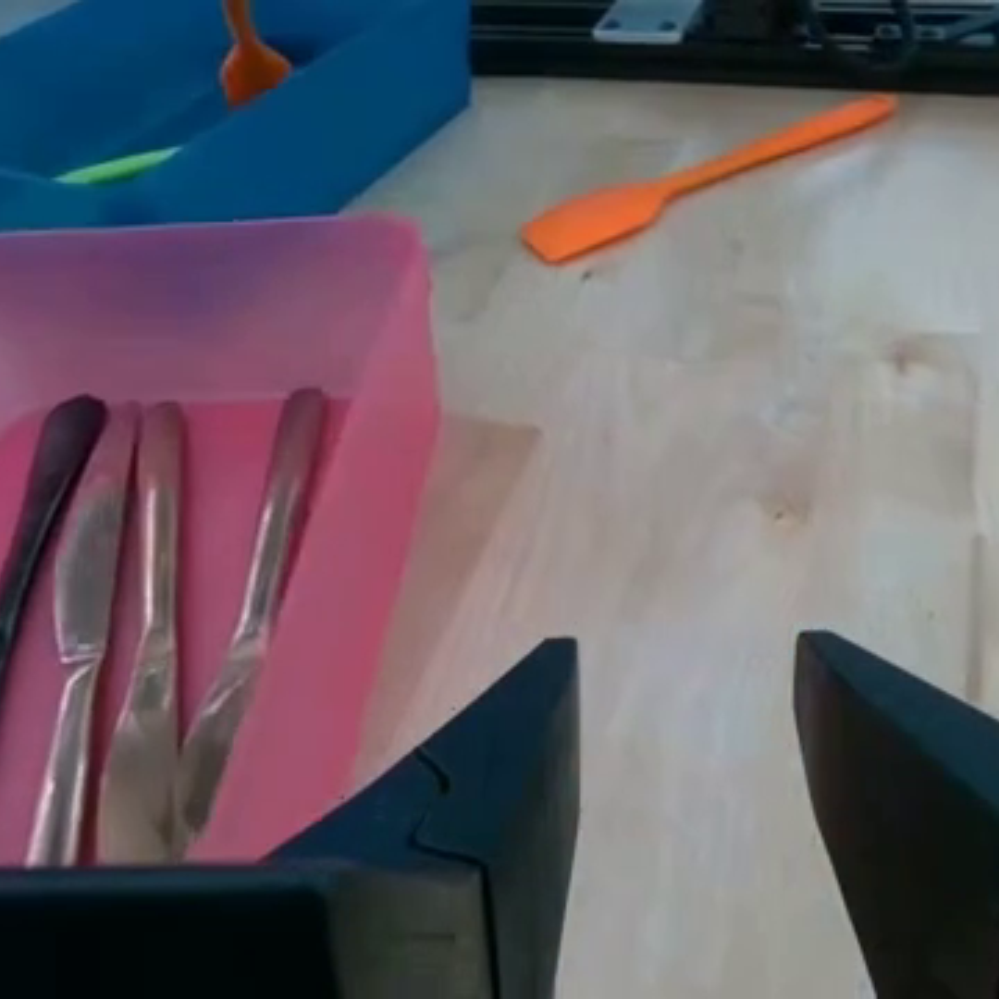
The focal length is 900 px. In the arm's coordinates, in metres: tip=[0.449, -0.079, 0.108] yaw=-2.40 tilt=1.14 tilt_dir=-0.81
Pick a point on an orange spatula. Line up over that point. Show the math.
Orange spatula: at (617, 209)
Going straight down, the gripper lands at: (663, 981)
Error right in the image ≈ -0.006 m
Error up in the image ≈ 0.316 m
Image right, in the arm's axes = (cos(yaw), sin(yaw)) = (cos(-2.40), sin(-2.40)) = (-0.737, -0.675)
Image up, in the arm's axes = (-sin(yaw), cos(yaw)) = (0.675, -0.737)
Move = error right * image right + error up * image up = -0.006 * (-0.737, -0.675) + 0.316 * (0.675, -0.737) = (0.218, -0.229) m
New position = tip + move = (0.449, -0.079) + (0.218, -0.229) = (0.667, -0.308) m
Distance to move = sqrt(0.218^2 + (-0.229)^2) = 0.316 m
Already lined up (within 0.02 m)? 0.316 >= 0.02, so no
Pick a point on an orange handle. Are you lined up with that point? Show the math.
Orange handle: at (839, 123)
Going straight down, the gripper lands at: (663, 981)
Error right in the image ≈ 0.104 m
Error up in the image ≈ 0.380 m
Image right, in the arm's axes = (cos(yaw), sin(yaw)) = (cos(-2.40), sin(-2.40)) = (-0.737, -0.675)
Image up, in the arm's axes = (-sin(yaw), cos(yaw)) = (0.675, -0.737)
Move = error right * image right + error up * image up = 0.104 * (-0.737, -0.675) + 0.380 * (0.675, -0.737) = (0.180, -0.350) m
New position = tip + move = (0.449, -0.079) + (0.180, -0.350) = (0.629, -0.429) m
Distance to move = sqrt(0.180^2 + (-0.350)^2) = 0.394 m
Lined up (within 0.02 m)? 0.394 >= 0.02, so no
